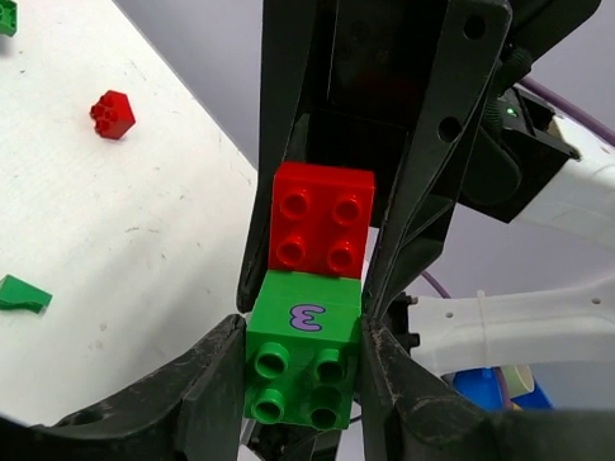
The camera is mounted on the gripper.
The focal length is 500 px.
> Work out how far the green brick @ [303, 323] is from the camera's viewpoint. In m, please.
roughly 0.14 m
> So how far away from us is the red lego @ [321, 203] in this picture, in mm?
roughly 156 mm
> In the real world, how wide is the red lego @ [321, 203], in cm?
roughly 3 cm
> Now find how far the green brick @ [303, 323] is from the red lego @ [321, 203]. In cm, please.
roughly 4 cm
